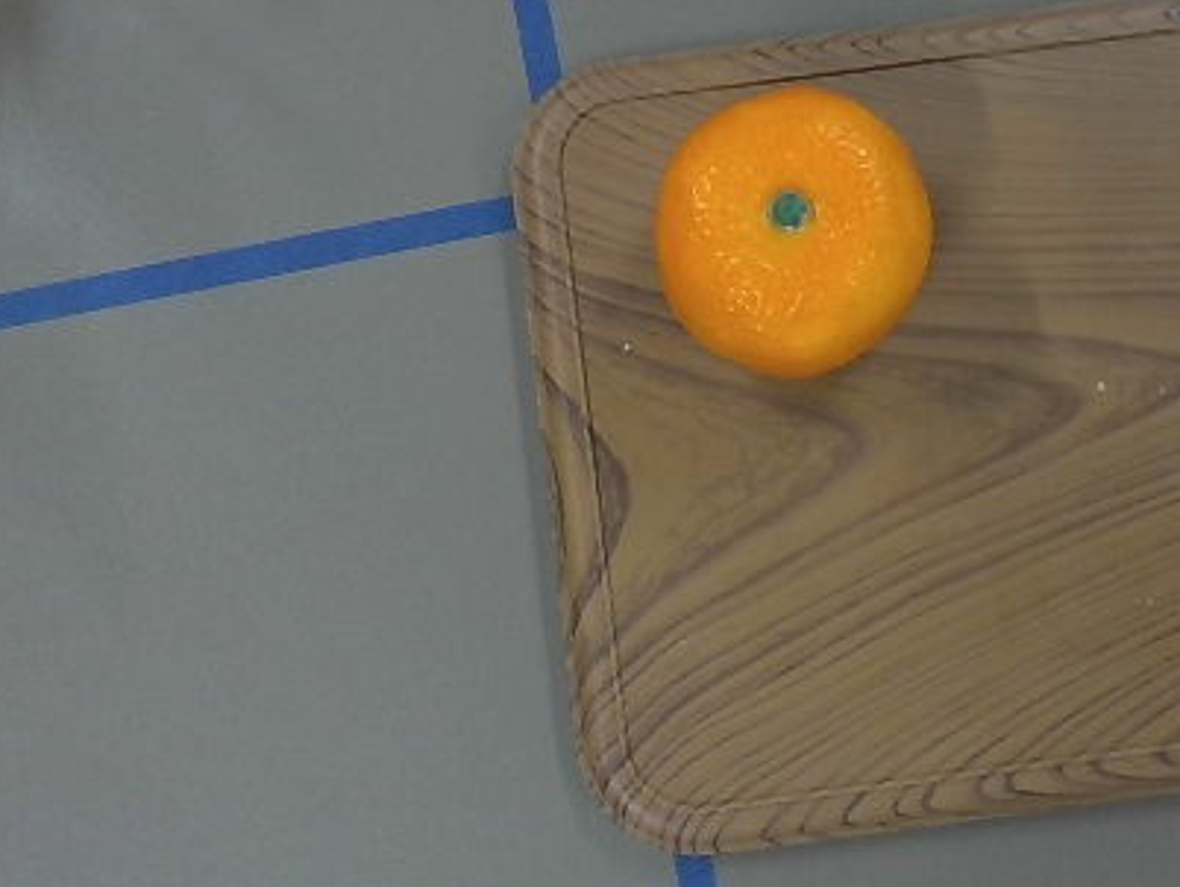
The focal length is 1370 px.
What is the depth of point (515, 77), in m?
0.393
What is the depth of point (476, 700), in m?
0.371
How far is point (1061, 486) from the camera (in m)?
0.374
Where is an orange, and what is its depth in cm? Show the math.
Pixel: (796, 227)
Edge pixels: (666, 295), (918, 169)
Size in pixels = √((918 − 666)² + (295 − 169)²) = 282 px
Actual size ≈ 7.0 cm
Distance = focal length × actual size / size in pixels = 1370 × 7.0 / 282 = 34.0 cm
